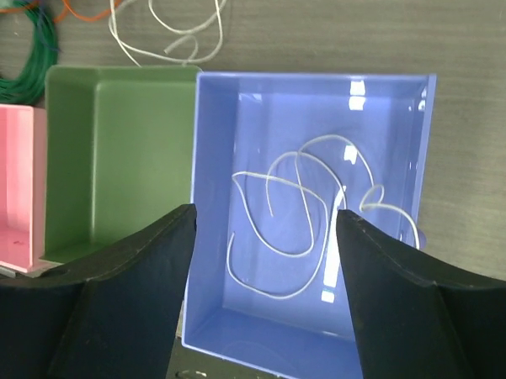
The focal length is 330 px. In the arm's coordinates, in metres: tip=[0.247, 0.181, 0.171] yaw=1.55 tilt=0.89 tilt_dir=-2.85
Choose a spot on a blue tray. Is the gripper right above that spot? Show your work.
Blue tray: at (255, 118)
Spot straight below the gripper: (328, 191)
Error right in the image ≈ -0.068 m
Error up in the image ≈ 0.068 m
Image right, in the arm's axes = (cos(yaw), sin(yaw)) = (cos(1.55), sin(1.55)) = (0.021, 1.000)
Image up, in the arm's axes = (-sin(yaw), cos(yaw)) = (-1.000, 0.021)
Move = error right * image right + error up * image up = -0.068 * (0.021, 1.000) + 0.068 * (-1.000, 0.021) = (-0.069, -0.067) m
Target = tip + move = (0.247, 0.181) + (-0.069, -0.067) = (0.178, 0.114) m
Length of the move = sqrt((-0.069)^2 + (-0.067)^2) = 0.096 m
Lined up (within 0.02 m)? 0.096 >= 0.02, so no
